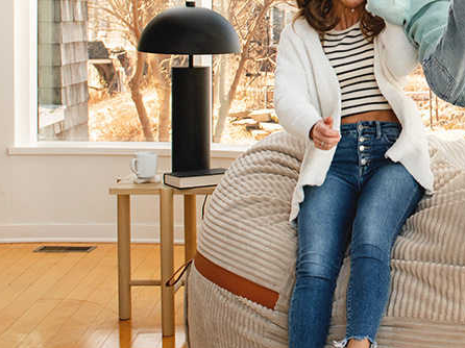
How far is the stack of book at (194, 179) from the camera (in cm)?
327.7
